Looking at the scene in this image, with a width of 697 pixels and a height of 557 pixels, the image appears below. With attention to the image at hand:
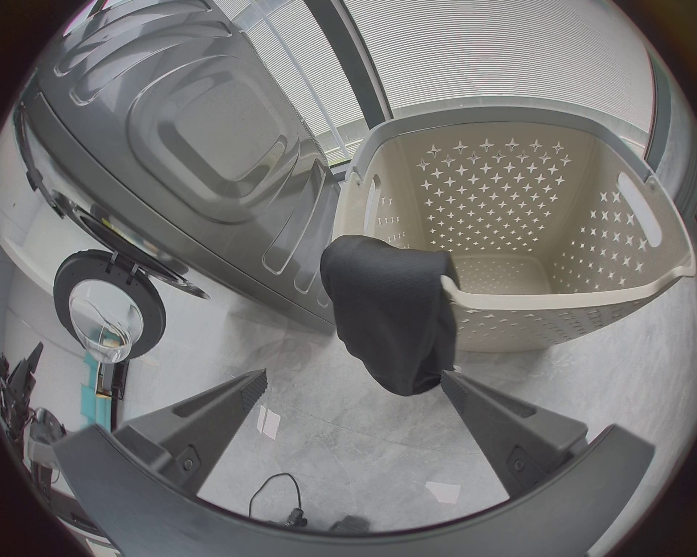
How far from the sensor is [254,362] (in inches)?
22.39

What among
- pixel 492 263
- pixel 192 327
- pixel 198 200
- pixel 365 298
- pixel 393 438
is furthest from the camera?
pixel 192 327

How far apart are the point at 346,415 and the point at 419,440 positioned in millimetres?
173

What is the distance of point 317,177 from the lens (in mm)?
404

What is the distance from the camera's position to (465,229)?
1.178 feet

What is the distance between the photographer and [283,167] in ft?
1.015

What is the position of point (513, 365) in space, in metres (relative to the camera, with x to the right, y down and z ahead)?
(0.337, 0.180, 0.287)

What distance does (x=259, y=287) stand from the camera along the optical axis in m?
0.277

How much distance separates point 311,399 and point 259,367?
0.232 metres

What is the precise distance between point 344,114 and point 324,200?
50.0 cm

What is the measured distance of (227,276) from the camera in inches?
9.06

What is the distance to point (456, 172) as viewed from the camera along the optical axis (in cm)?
25.6

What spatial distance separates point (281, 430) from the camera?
41.8 centimetres

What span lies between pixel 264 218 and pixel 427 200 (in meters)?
0.289

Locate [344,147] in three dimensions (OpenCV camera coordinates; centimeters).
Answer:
(-2.0, -60.0, 76.2)

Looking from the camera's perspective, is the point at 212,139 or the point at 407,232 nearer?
the point at 212,139

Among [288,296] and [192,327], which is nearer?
[288,296]

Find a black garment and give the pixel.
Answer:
(391, 312)
